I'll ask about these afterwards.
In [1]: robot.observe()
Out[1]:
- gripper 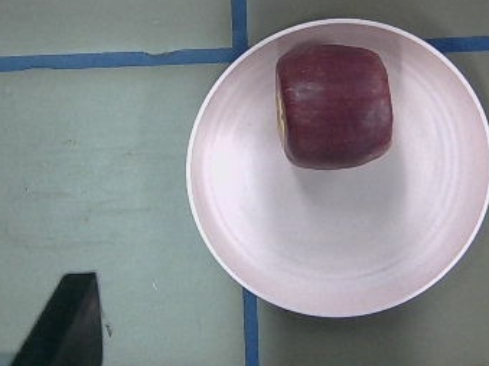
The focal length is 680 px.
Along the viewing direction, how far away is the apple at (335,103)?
378 millimeters

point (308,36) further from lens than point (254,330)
No

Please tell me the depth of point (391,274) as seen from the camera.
462 millimeters

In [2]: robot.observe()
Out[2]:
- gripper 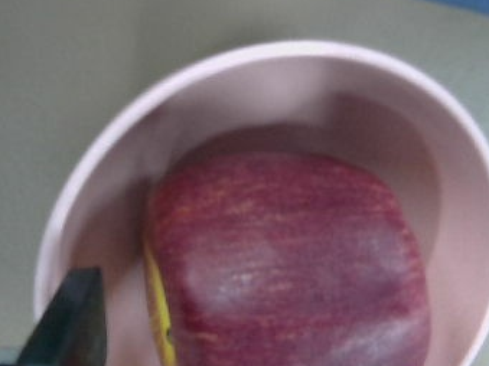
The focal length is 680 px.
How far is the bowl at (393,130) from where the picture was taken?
187 millimeters

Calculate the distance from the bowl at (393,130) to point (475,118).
55 millimeters

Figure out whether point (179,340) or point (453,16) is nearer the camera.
Point (179,340)

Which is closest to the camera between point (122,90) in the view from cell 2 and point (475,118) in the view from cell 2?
Point (122,90) in the view from cell 2

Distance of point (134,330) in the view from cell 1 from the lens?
493 millimeters

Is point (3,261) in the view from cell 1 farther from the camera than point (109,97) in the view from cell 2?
Yes

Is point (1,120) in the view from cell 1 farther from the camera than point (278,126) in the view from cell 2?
Yes

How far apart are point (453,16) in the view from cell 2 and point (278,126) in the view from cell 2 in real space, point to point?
69 millimeters

